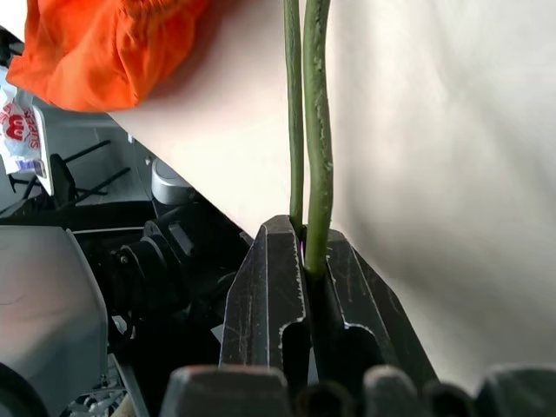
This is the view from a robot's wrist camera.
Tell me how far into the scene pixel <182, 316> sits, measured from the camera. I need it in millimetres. 360 mm or so.
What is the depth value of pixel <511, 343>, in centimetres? 9.4 cm or so.
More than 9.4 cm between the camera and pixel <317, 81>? No
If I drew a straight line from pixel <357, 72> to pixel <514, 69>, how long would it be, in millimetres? It's about 43 mm.
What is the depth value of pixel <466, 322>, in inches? 3.9 in.
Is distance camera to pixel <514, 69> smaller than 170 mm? Yes
